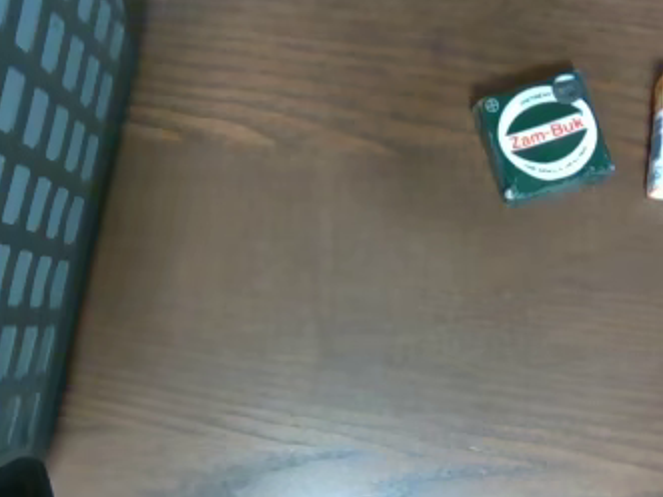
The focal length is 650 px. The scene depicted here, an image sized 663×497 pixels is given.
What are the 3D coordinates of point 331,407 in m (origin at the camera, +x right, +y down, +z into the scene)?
(0.000, 0.094, 0.384)

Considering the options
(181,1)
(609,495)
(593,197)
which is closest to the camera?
(609,495)

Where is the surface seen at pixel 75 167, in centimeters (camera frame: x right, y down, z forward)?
(-13.6, -4.3, 35.2)

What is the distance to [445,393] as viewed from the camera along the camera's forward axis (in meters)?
0.38

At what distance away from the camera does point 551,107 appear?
0.37 metres

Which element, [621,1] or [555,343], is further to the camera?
[621,1]

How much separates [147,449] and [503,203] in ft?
0.86

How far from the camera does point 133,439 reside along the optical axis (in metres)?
0.39

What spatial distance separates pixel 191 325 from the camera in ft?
1.31

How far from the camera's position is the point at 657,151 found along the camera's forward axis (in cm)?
36.4

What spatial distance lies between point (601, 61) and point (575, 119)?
0.194ft

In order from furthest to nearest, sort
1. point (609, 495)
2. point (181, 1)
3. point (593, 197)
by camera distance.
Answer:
point (181, 1)
point (593, 197)
point (609, 495)

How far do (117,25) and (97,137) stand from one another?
65 millimetres

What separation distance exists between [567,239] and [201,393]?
0.24 meters

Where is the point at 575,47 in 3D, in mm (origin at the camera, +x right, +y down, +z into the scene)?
(152, -125, 400)

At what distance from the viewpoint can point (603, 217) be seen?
383mm

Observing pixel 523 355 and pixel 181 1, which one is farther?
pixel 181 1

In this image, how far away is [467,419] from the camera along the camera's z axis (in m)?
0.37

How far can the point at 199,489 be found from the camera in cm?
38.5

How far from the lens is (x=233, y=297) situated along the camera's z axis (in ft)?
1.31

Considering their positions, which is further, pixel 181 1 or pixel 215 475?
pixel 181 1

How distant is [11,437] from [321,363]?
16.8cm

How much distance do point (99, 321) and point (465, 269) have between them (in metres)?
0.23
